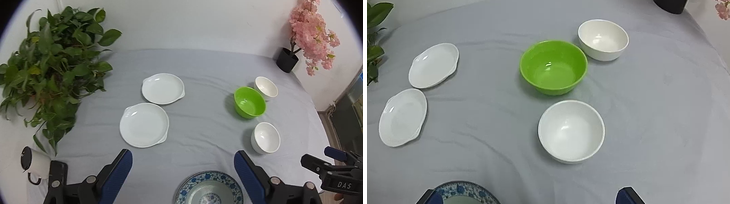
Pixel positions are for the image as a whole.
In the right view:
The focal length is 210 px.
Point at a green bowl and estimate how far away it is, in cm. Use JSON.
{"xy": [553, 67], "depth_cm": 41.8}
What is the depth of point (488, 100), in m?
0.404
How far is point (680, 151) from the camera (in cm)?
30.9
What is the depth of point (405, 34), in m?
0.589
